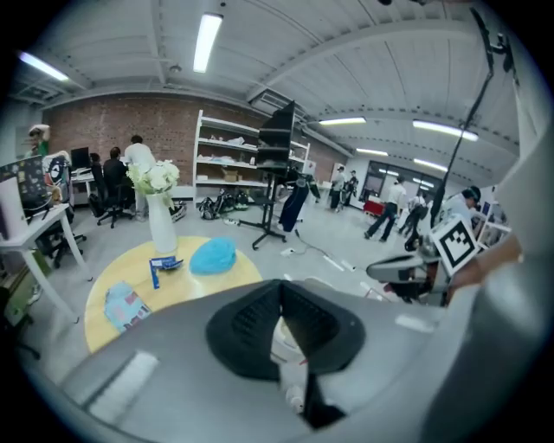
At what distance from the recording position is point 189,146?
2.456 meters

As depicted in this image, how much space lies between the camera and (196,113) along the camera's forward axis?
222.0 centimetres

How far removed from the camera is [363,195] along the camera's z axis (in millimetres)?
5666

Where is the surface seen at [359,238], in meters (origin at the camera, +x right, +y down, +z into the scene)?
(1.834, 0.524, 2.660)

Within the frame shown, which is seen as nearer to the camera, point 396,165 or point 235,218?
point 235,218

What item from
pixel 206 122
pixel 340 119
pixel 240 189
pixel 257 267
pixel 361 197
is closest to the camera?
pixel 257 267

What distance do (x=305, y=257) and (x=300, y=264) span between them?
18.3 centimetres

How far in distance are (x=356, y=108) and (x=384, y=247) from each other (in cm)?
325.8

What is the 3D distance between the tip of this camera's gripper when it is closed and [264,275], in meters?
1.362

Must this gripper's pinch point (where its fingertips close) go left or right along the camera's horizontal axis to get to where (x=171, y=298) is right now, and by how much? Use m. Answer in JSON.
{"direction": "left", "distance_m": 0.311}

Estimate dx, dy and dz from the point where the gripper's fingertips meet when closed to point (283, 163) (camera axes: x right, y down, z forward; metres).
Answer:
(0.039, -0.571, 1.127)

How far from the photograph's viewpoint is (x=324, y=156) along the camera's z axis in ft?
16.347

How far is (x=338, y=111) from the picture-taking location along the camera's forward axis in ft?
8.591

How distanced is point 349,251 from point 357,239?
756mm

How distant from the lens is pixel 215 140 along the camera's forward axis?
2252mm

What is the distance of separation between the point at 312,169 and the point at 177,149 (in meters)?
3.874

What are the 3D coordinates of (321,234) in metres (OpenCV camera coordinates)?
(0.870, 0.380, 2.562)

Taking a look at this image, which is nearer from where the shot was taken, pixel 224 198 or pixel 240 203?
pixel 224 198

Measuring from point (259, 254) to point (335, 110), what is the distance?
3740mm

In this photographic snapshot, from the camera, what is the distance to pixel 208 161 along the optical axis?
7.750 ft

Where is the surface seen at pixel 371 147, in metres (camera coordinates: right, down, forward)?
(3.770, -2.756, 4.278)

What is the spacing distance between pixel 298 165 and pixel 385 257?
11.364 ft

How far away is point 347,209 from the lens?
515.4 centimetres

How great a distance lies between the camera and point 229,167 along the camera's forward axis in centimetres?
312.3

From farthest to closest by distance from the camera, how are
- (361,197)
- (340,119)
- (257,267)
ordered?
(361,197) > (340,119) > (257,267)

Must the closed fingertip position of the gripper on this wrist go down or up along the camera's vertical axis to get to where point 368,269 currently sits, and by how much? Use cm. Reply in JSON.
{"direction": "down", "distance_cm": 5.1}

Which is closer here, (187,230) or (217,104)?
(187,230)
